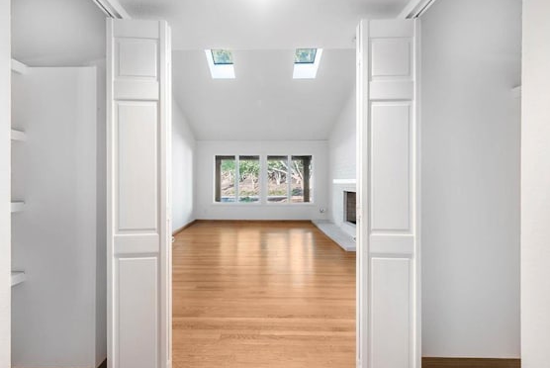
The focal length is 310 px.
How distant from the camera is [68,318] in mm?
2025

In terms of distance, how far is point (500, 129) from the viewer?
2.25m

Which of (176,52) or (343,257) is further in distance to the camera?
(176,52)

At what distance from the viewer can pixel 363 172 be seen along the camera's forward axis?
1942mm

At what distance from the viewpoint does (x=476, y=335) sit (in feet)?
7.41

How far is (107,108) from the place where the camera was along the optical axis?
1.79 metres

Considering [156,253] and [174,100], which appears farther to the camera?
[174,100]

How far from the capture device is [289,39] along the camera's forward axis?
7.63ft

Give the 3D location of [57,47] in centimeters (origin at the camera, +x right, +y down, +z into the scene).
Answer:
(-151, -95, 210)

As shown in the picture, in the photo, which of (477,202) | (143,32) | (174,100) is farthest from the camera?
(174,100)

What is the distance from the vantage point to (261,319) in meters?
2.90

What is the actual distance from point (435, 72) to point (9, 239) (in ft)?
8.34

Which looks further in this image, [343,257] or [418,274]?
[343,257]

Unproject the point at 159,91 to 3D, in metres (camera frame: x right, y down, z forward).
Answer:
(-0.70, -0.56, 1.85)

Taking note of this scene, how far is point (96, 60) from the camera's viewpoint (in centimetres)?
210

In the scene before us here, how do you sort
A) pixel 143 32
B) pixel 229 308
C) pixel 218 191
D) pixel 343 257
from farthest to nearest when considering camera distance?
pixel 218 191, pixel 343 257, pixel 229 308, pixel 143 32

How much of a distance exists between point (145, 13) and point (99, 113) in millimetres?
716

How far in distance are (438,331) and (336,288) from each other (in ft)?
5.12

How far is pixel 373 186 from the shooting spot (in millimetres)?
1940

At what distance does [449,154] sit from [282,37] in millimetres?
1453

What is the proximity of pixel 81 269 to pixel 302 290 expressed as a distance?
237 cm

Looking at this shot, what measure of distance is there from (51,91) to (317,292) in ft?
10.3

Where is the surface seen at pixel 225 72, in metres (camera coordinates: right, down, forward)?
(-1.11, -2.44, 6.80)
